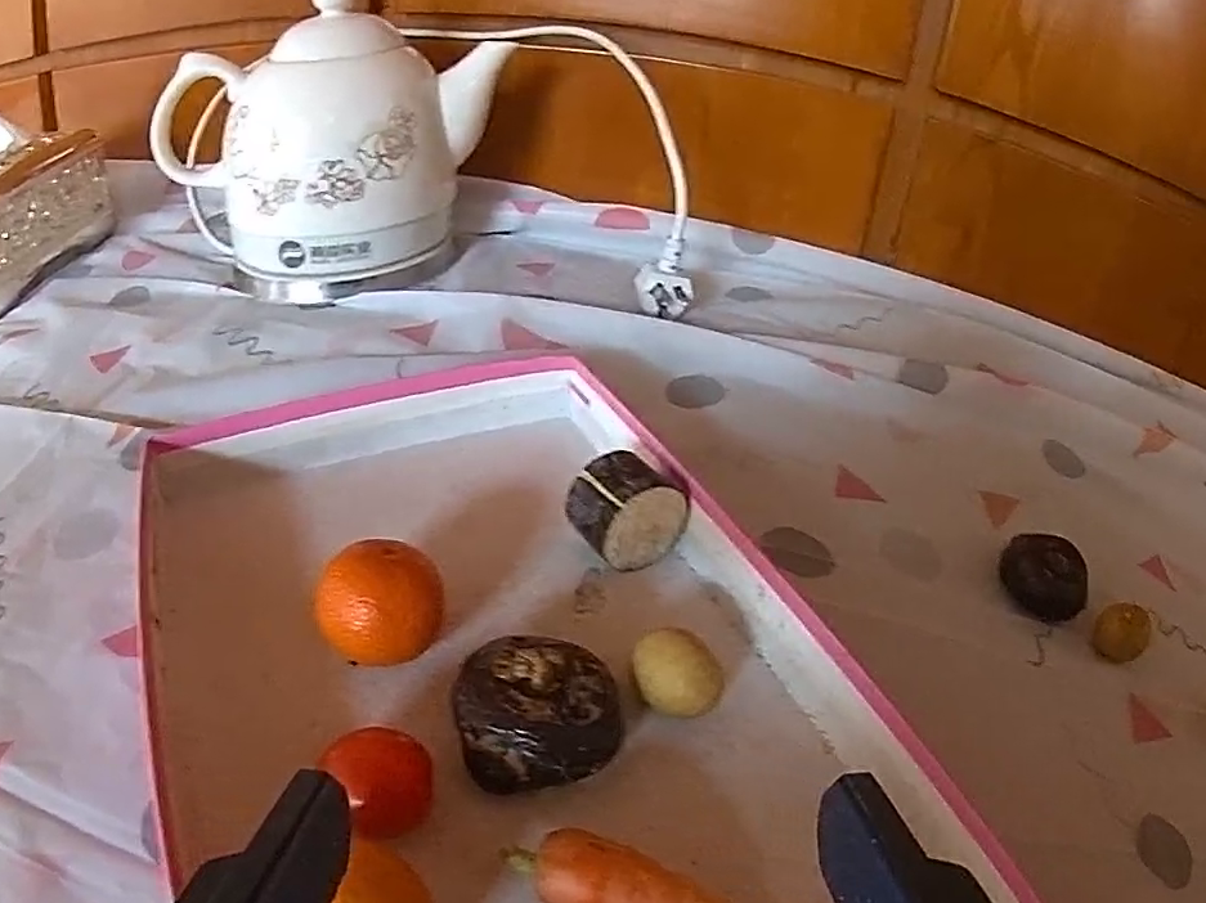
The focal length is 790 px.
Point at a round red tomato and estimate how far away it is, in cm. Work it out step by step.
Position in the image: (380, 781)
Opposite edges: (356, 729), (416, 828)
Size in pixels = sqrt((416 - 356)^2 + (828 - 729)^2) = 116 px
True size: about 2.9 cm
Distance = focal length * true size / size in pixels = 790 * 2.9 / 116 = 19.8 cm
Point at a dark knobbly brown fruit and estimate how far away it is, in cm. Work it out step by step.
Position in the image: (541, 713)
Opposite edges: (455, 726), (621, 696)
Size in pixels = sqrt((621 - 455)^2 + (726 - 696)^2) = 169 px
True size: about 4.5 cm
Distance = focal length * true size / size in pixels = 790 * 4.5 / 169 = 21.0 cm
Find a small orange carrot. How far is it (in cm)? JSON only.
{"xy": [641, 886], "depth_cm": 17.3}
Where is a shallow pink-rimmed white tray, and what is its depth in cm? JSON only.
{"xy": [860, 691], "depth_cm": 21.0}
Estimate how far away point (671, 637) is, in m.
0.224
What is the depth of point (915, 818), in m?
0.195
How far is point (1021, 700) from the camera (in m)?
0.254
